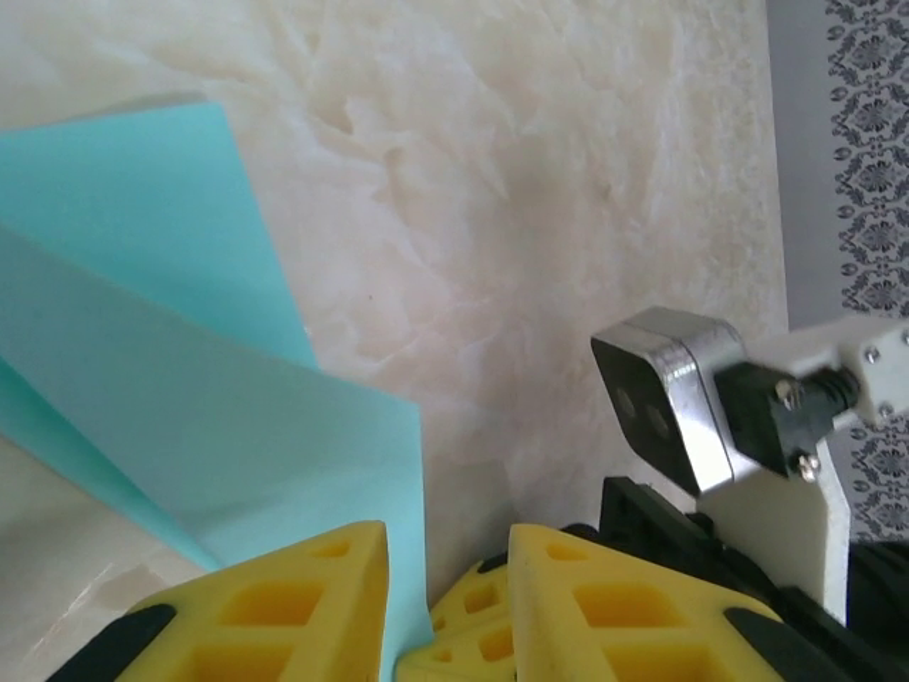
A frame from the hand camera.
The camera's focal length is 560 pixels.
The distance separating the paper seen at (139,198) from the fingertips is 8.9 cm.
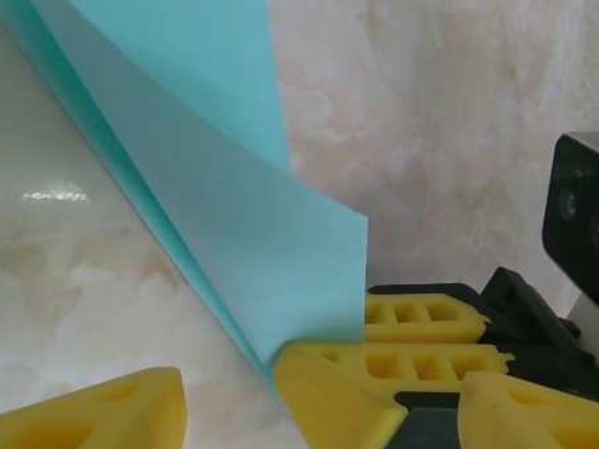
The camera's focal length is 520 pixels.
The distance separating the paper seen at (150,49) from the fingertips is 9.4 cm.
